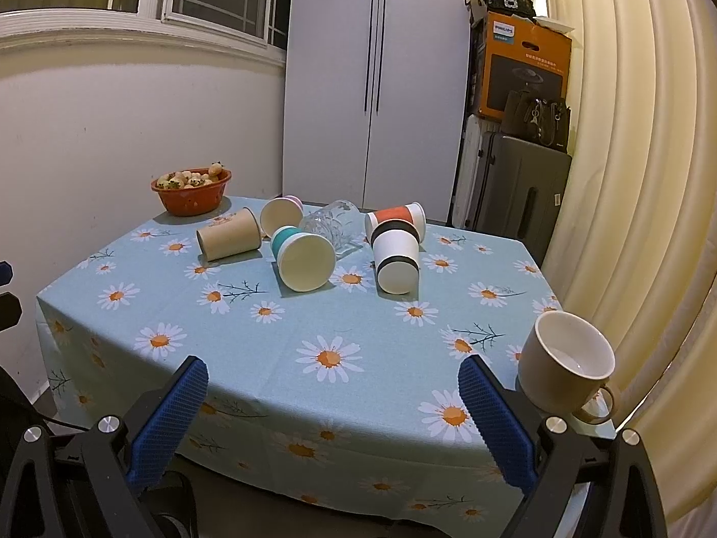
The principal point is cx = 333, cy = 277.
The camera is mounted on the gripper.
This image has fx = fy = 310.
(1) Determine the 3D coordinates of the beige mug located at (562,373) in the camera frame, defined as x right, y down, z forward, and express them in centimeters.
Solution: (19.6, 8.4, 20.1)
